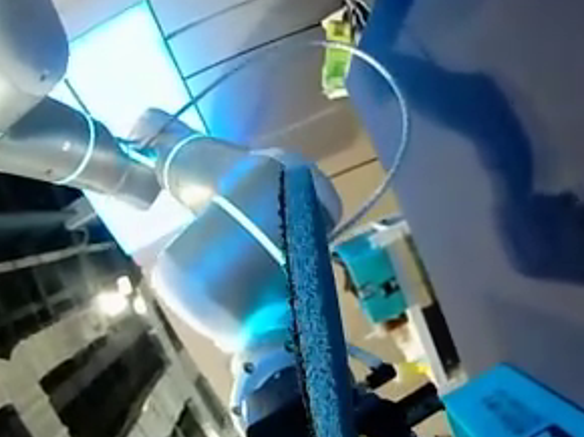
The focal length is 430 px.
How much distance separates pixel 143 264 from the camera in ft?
7.638

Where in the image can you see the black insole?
(321,329)

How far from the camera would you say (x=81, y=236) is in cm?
568.3

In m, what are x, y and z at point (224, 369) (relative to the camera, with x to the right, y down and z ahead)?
(-0.428, 0.905, 2.460)

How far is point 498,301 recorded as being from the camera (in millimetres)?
600

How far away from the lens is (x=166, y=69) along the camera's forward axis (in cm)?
169.4

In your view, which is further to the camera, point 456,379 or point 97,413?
point 97,413

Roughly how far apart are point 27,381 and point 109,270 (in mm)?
2458

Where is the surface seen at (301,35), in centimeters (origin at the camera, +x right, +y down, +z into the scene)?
(2.3, -94.2, 204.6)

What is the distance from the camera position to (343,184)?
91.20 inches

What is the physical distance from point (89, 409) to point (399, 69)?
5.236m

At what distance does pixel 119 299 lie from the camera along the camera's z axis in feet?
19.423

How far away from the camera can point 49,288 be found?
15.409 feet

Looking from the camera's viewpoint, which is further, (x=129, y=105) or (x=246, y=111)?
(x=246, y=111)

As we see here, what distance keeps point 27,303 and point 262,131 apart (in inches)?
152.32

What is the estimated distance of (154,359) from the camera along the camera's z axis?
605.9cm

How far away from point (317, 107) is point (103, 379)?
459.0 centimetres

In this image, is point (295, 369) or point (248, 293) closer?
point (295, 369)
